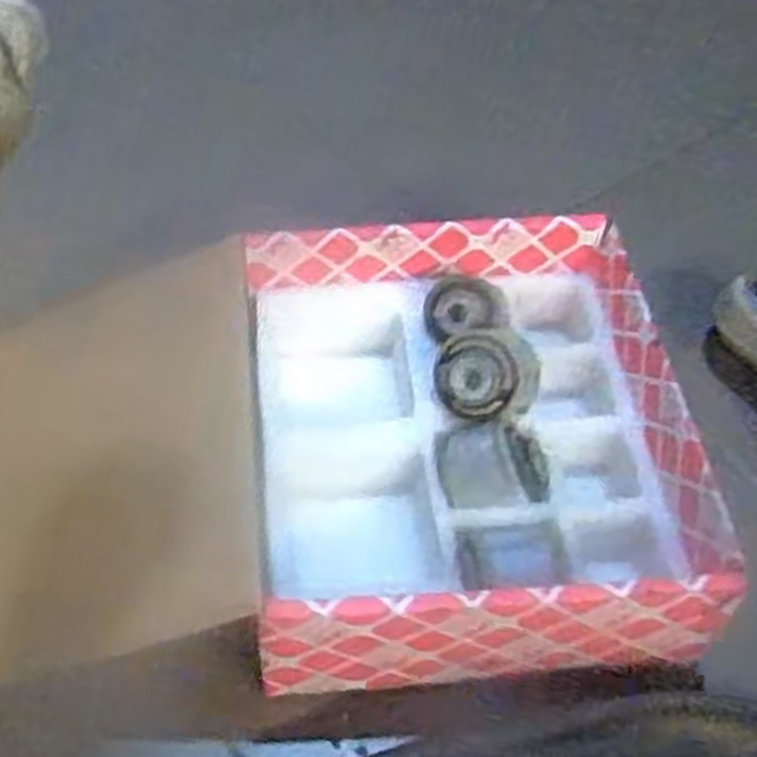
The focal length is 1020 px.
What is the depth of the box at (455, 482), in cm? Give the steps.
Opposite edges: (261, 549), (742, 552)
True size: about 26.2 cm
Apparent size = sqrt((742 - 261)^2 + (552 - 549)^2) = 481 px
Distance = focal length * true size / apparent size = 1020 * 26.2 / 481 = 55.6 cm
